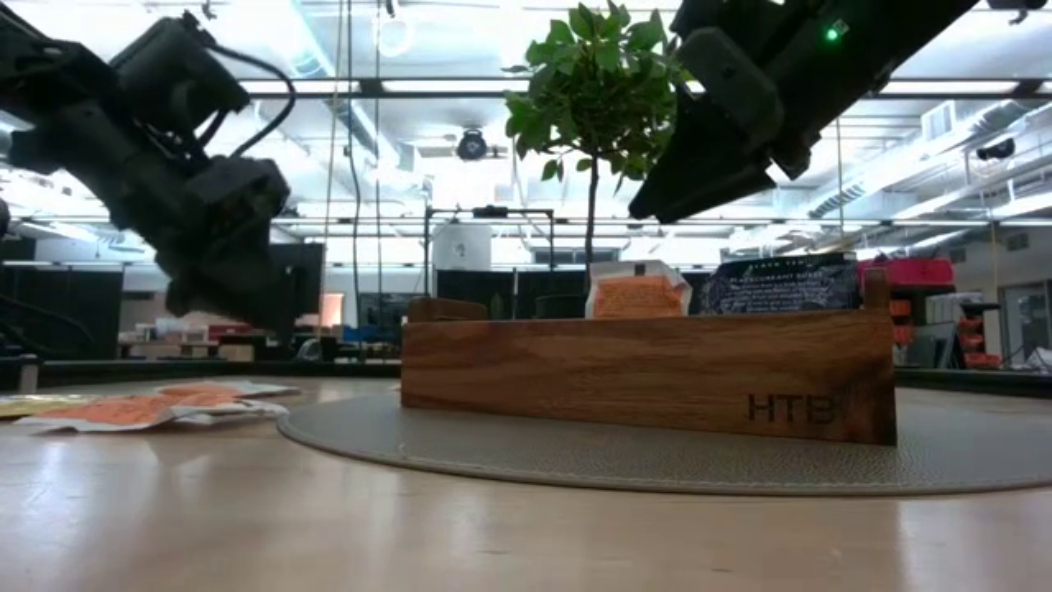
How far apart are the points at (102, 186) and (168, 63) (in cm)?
9.7
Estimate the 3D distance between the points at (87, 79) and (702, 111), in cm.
41.6
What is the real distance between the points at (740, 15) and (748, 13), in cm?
0.4
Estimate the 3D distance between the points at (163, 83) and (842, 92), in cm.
43.0
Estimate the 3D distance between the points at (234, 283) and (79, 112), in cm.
15.3
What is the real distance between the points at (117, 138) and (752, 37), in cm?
41.4
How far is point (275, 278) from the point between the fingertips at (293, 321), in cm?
4.1
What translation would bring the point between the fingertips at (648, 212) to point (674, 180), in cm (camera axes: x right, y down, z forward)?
0.4, -1.2, -4.7
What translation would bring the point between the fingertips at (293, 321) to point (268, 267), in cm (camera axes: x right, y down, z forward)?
-0.7, -4.1, -2.6
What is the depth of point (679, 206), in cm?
36.6
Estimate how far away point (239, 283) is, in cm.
37.6
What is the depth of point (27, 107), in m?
0.374
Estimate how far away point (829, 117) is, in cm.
29.1
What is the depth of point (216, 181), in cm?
33.3
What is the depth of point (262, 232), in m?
0.393
